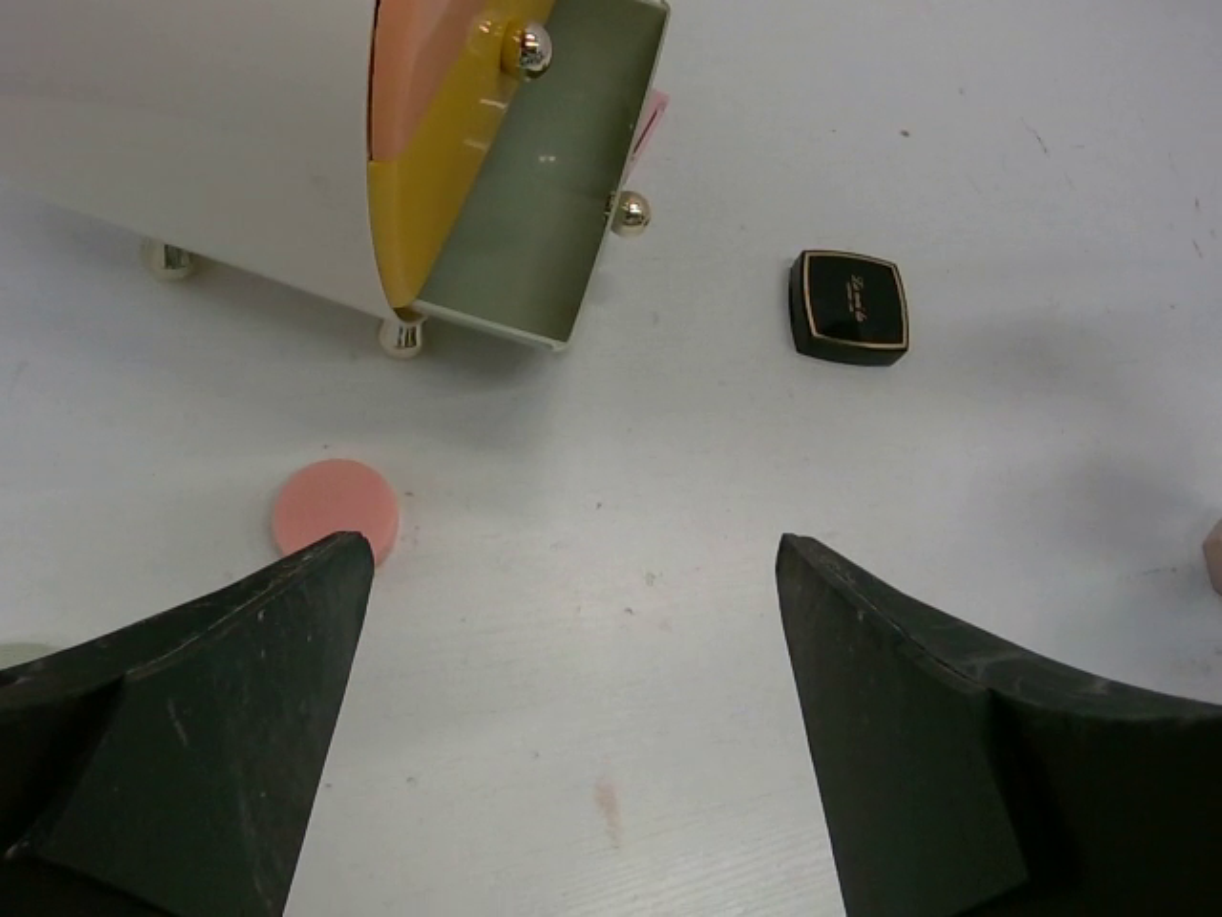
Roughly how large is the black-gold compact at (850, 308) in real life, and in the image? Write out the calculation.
Physical size ≈ 7.0 cm
Endpoints: (791, 308), (905, 308)
Size in pixels = 905 - 791 = 114 px
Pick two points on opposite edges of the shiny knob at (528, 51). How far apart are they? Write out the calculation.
Physical size ≈ 1.9 cm
Endpoints: (505, 51), (552, 51)
Size in pixels = 552 - 505 = 47 px
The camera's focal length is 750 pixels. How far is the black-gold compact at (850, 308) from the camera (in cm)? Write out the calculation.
Distance = focal length × physical size / size in pixels = 750 × 7.0 / 114 = 46.1 cm
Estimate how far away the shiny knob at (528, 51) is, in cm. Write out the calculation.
Distance = focal length × physical size / size in pixels = 750 × 1.9 / 47 = 30.3 cm
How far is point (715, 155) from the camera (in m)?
0.483
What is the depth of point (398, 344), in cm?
38.8
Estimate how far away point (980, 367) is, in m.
0.460
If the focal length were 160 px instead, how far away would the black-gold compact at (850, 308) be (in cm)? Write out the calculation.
Distance = focal length × physical size / size in pixels = 160 × 7.0 / 114 = 9.8 cm
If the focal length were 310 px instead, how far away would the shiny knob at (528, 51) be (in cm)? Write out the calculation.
Distance = focal length × physical size / size in pixels = 310 × 1.9 / 47 = 12.5 cm
